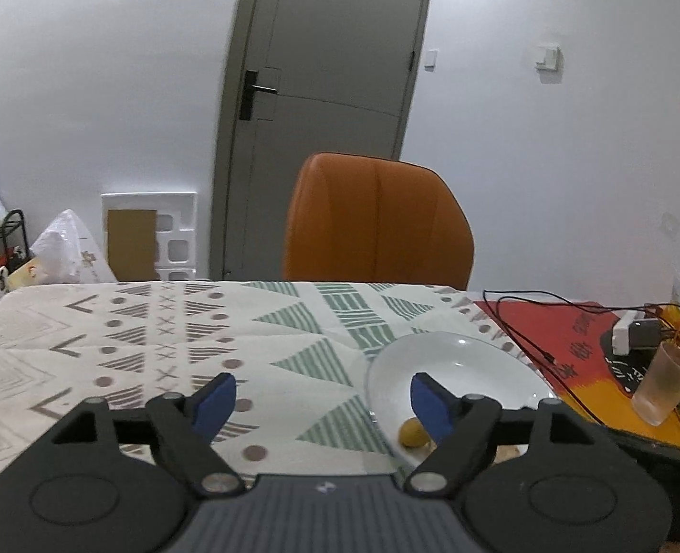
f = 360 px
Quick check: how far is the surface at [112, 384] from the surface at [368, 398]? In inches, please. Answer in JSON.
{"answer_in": 8.9}
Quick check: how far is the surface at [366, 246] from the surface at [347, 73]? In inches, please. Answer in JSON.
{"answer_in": 43.6}
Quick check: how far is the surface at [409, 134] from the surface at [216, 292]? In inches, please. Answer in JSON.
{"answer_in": 58.7}
